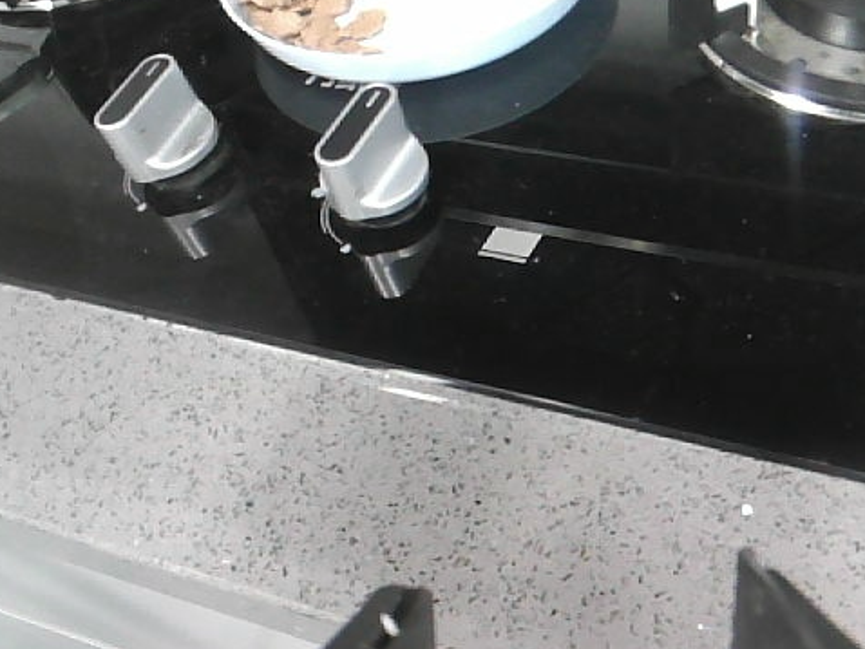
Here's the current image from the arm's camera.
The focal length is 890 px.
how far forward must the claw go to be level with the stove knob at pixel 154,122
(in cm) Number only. 27
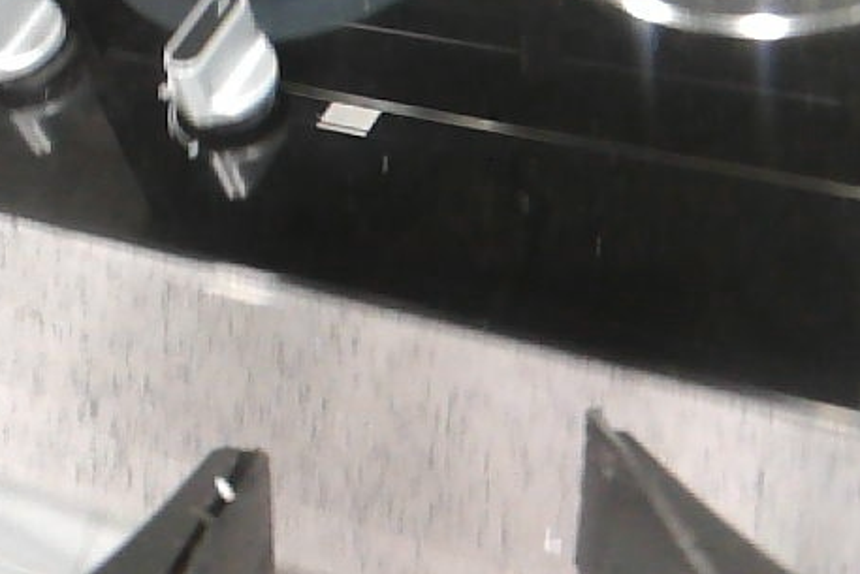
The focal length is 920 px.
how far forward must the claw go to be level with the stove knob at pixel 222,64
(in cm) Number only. 24
